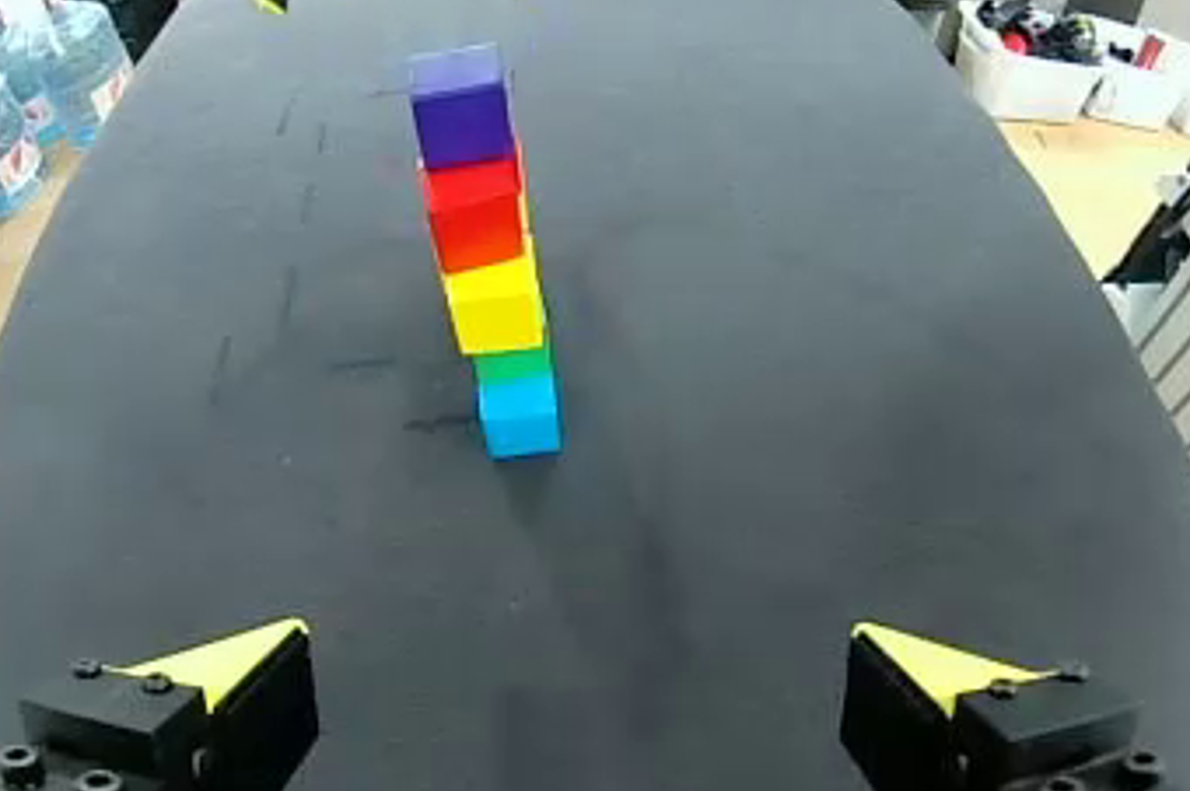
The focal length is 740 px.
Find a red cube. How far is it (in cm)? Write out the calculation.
Position in the image: (477, 194)
Endpoints: (469, 167), (483, 264)
Apparent size = √((483 − 469)² + (264 − 167)²) = 98 px
True size ≈ 3.2 cm
Distance = focal length × true size / apparent size = 740 × 3.2 / 98 = 24.2 cm
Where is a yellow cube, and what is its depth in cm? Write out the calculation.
Position in the image: (491, 299)
Endpoints: (449, 309), (539, 294)
Apparent size = √((539 − 449)² + (309 − 294)²) = 91 px
True size ≈ 3.1 cm
Distance = focal length × true size / apparent size = 740 × 3.1 / 91 = 25.2 cm
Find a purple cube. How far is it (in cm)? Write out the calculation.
Position in the image: (460, 103)
Endpoints: (413, 115), (507, 99)
Apparent size = √((507 − 413)² + (115 − 99)²) = 95 px
True size ≈ 3.0 cm
Distance = focal length × true size / apparent size = 740 × 3.0 / 95 = 23.4 cm
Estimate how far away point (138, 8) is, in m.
1.976
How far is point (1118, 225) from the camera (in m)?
1.472
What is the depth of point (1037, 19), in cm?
161.6
